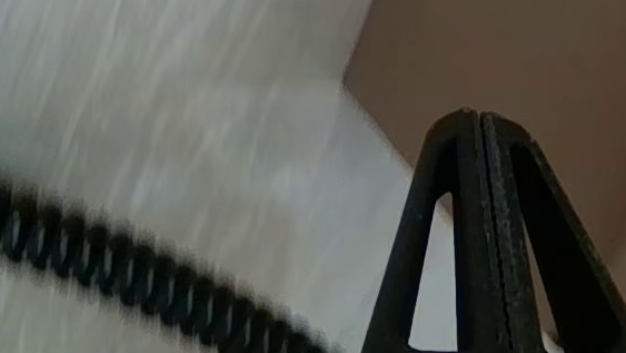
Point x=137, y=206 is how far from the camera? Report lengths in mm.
254 mm
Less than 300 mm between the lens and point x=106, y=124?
Yes
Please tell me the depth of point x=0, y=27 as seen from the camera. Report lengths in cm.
19 cm
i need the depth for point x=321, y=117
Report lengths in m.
0.27 m
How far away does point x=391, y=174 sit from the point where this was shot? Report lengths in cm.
31 cm
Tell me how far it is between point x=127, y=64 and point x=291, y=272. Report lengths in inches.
5 in
